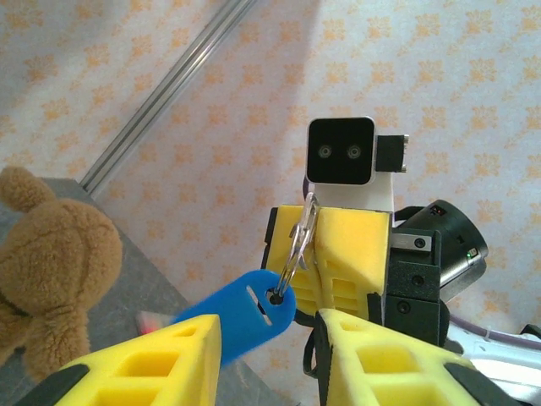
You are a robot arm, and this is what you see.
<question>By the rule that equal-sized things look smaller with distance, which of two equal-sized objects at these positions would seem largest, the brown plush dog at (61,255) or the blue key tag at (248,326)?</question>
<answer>The blue key tag.</answer>
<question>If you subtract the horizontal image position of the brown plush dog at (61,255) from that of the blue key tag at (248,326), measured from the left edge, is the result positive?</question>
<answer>Yes.</answer>
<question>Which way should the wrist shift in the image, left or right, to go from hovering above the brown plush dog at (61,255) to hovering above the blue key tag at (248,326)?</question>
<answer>Right.</answer>
